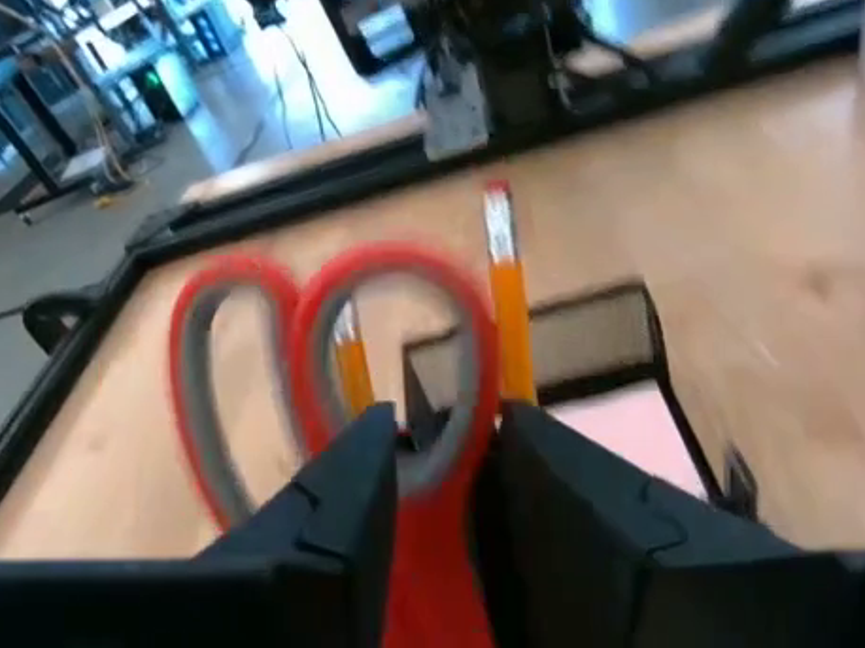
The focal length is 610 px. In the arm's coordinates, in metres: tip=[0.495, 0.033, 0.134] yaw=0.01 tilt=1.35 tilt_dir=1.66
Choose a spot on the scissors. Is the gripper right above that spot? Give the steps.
Scissors: at (433, 588)
Going straight down, the gripper lands at: (465, 475)
Gap right in the image ≈ -0.012 m
Gap up in the image ≈ -0.011 m
Image right, in the arm's axes = (cos(yaw), sin(yaw)) = (cos(0.01), sin(0.01)) = (1.000, 0.010)
Image up, in the arm's axes = (-sin(yaw), cos(yaw)) = (-0.010, 1.000)
Move = gap right · image right + gap up · image up = -0.012 · (1.000, 0.010) + (-0.011) · (-0.010, 1.000) = (-0.012, -0.011) m
New position = tip + move = (0.495, 0.033) + (-0.012, -0.011) = (0.483, 0.022) m
Length of the move = √((-0.012)² + (-0.011)²) = 0.016 m
Lined up (within 0.02 m)? 0.016 < 0.02, so yes
